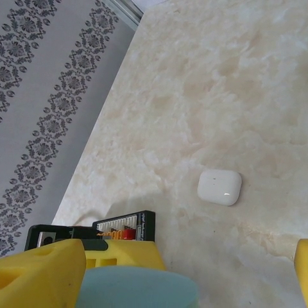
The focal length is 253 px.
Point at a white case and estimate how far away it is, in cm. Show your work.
Position in the image: (219, 187)
Opposite edges: (216, 203), (222, 169)
Apparent size = sqrt((222 - 216)**2 + (203 - 169)**2) = 35 px
Real size ~ 4.3 cm
Depth = focal length * real size / apparent size = 253 * 4.3 / 35 = 31.1 cm
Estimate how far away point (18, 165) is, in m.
0.57
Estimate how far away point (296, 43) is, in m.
0.34
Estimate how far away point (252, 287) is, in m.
0.27
